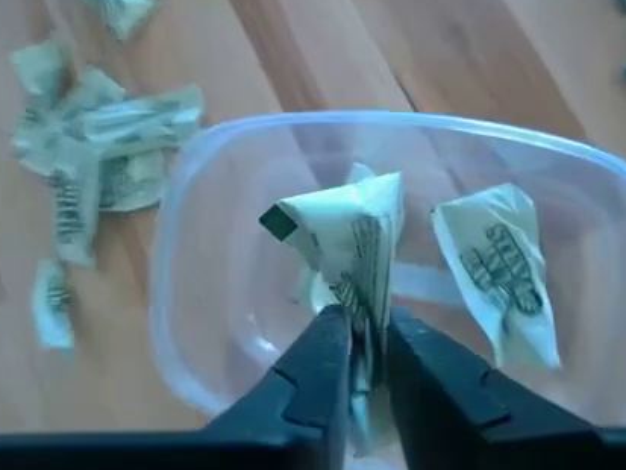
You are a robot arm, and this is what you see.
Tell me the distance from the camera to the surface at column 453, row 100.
17.1cm.
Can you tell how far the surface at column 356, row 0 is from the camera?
18.7cm.
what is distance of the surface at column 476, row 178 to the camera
16.8cm.
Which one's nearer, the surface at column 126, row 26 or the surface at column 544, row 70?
The surface at column 544, row 70.
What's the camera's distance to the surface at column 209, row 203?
21.1cm.
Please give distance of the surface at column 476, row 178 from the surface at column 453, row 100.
2.8cm.
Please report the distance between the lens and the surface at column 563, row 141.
15.2cm.
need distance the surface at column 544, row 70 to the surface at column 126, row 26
17.6cm.
